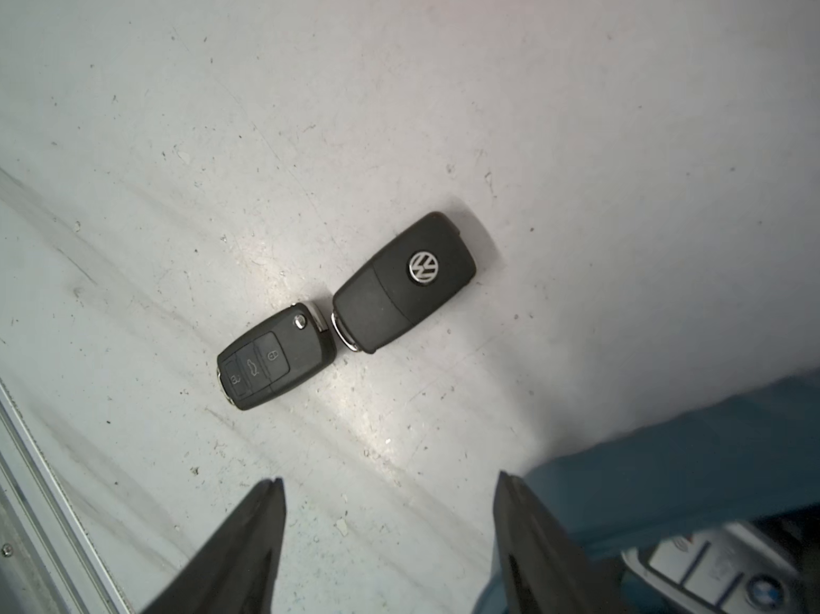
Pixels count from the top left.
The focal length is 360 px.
<question>For my lab report, what is the width of the black car key at 417,272?
(A) 3 centimeters
(B) 1 centimeter</question>
<answer>(A)</answer>
<question>What's the physical length of the black car key at 417,272?
(A) 7 centimeters
(B) 19 centimeters
(C) 11 centimeters
(D) 4 centimeters</question>
<answer>(A)</answer>
